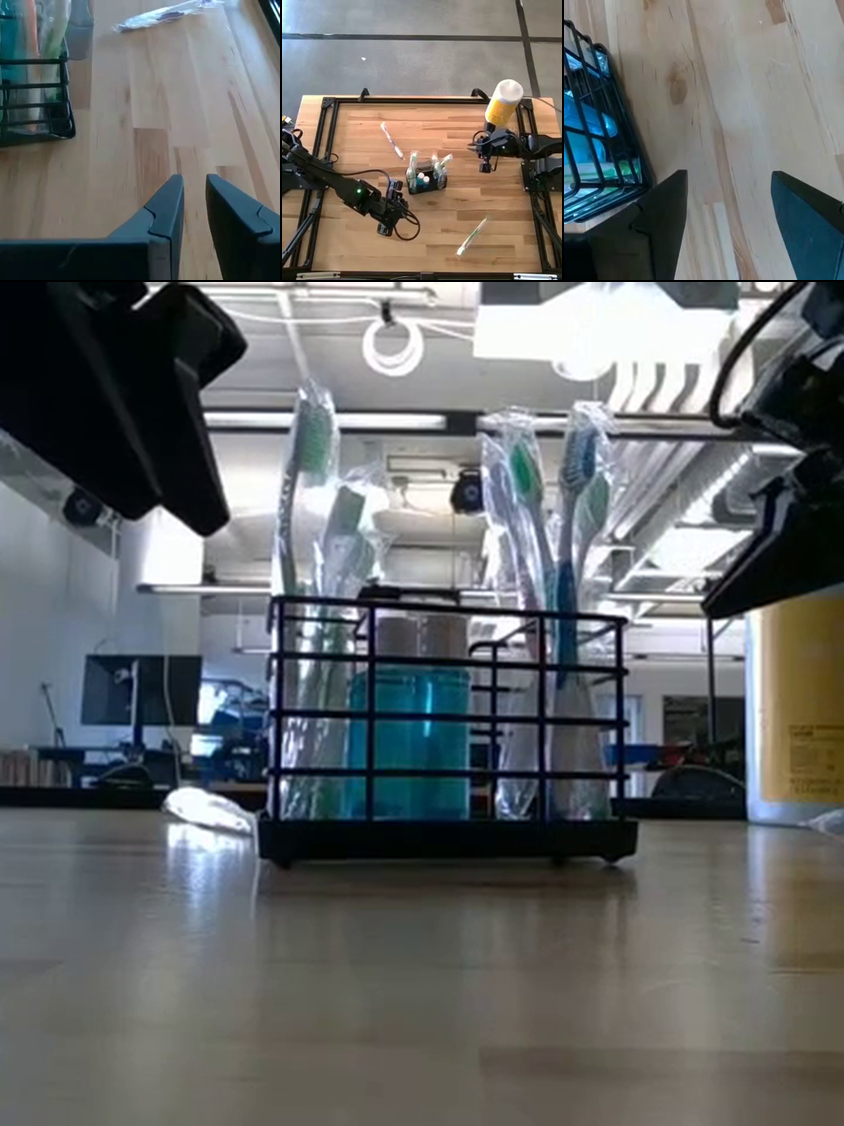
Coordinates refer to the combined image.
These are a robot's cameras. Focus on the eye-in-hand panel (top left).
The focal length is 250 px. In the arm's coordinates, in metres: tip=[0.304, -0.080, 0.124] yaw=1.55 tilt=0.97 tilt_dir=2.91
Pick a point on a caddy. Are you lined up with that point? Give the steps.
Caddy: pixel (5, 85)
Spot straight below the gripper: (141, 242)
Offset right in the image ≈ -0.115 m
Offset up in the image ≈ 0.082 m
Image right, in the arm's axes = (cos(yaw), sin(yaw)) = (cos(1.55), sin(1.55)) = (0.021, 1.000)
Image up, in the arm's axes = (-sin(yaw), cos(yaw)) = (-1.000, 0.021)
Move = offset right × image right + offset up × image up = -0.115 × (0.021, 1.000) + 0.082 × (-1.000, 0.021) = (-0.084, -0.113) m
Target = tip + move = (0.304, -0.080) + (-0.084, -0.113) = (0.220, -0.193) m
Length of the move = √((-0.084)² + (-0.113)²) = 0.141 m
Lined up (within 0.02 m)? 0.141 ≥ 0.02, so no
